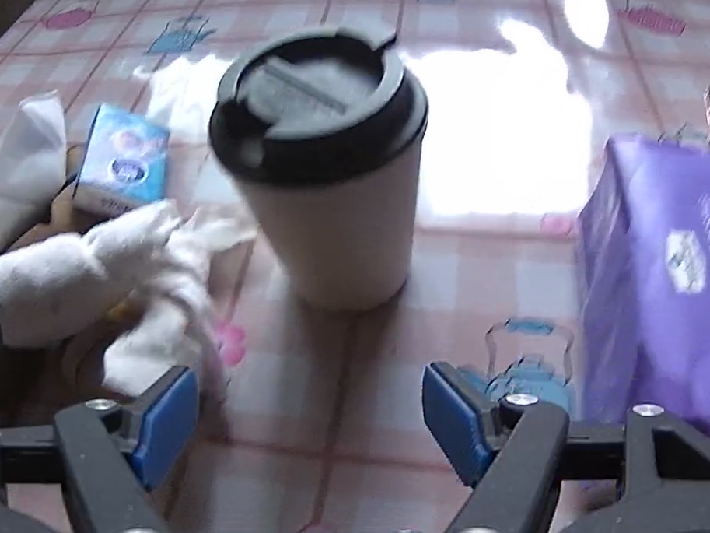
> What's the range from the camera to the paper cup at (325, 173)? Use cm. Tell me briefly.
From where the picture was taken, the paper cup at (325, 173) is about 19.8 cm away.
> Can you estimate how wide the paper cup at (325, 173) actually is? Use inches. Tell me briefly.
The paper cup at (325, 173) is roughly 3.2 in across.
